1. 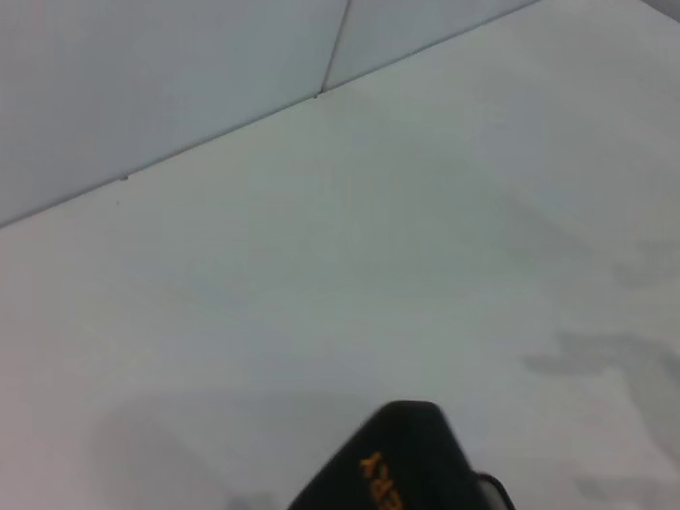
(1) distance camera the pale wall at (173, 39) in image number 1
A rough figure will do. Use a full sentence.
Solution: Measured from the camera, the pale wall at (173, 39) in image number 1 is 33 cm away.
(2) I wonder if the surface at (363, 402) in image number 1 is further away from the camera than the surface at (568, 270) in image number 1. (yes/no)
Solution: No.
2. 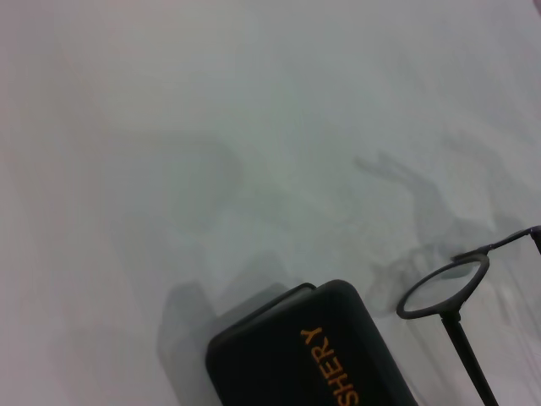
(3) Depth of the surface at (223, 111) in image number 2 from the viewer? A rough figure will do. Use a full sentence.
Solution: The photo places the surface at (223, 111) in image number 2 at a depth of 29 cm.
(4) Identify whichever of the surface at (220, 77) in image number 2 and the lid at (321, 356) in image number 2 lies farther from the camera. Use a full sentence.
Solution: Comparing the lid at (321, 356) in image number 2 and the surface at (220, 77) in image number 2, the more distant object is the surface at (220, 77) in image number 2.
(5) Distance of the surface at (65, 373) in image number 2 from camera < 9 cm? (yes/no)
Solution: No.
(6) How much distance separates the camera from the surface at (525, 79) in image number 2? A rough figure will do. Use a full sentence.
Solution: The camera is separated from the surface at (525, 79) in image number 2 by 58 cm.
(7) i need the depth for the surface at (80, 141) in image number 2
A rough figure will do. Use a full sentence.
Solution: The camera is separated from the surface at (80, 141) in image number 2 by 24 cm.
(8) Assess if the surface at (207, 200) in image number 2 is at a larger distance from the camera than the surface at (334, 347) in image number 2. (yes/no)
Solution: Yes.
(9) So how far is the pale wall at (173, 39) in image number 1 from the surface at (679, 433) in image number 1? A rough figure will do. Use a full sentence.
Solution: From the pale wall at (173, 39) in image number 1 to the surface at (679, 433) in image number 1 it is 27 cm.
